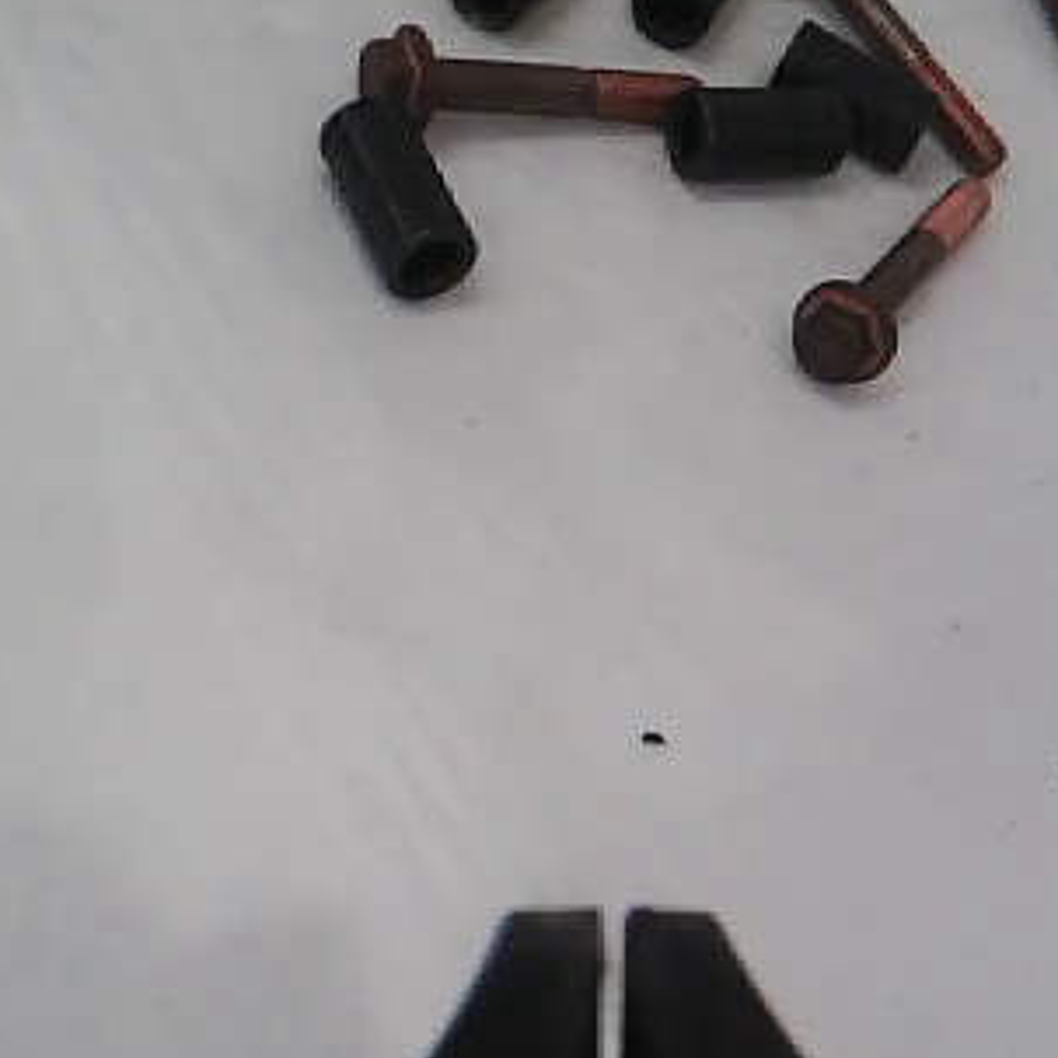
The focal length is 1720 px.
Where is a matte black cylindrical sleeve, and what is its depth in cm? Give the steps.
Pixel: (399, 200)
Opposite edges: (348, 105), (445, 291)
Size in pixels = √((445 - 348)² + (291 - 105)²) = 210 px
Physical size ≈ 3.7 cm
Distance from the camera = focal length · physical size / size in pixels = 1720 · 3.7 / 210 = 30.3 cm
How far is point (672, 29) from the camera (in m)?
0.372
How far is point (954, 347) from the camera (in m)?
0.358
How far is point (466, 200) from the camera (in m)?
0.340
